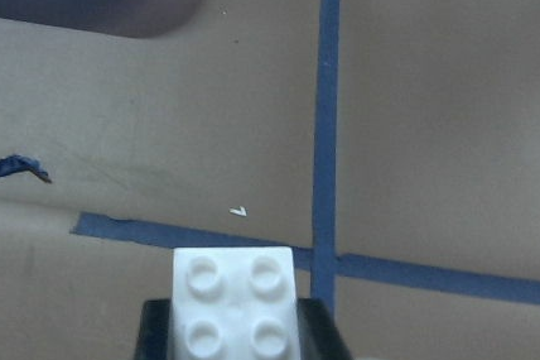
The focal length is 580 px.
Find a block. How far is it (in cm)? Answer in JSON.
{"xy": [234, 320], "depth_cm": 14.3}
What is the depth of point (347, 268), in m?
0.239
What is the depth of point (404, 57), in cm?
29.2
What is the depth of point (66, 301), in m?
0.230
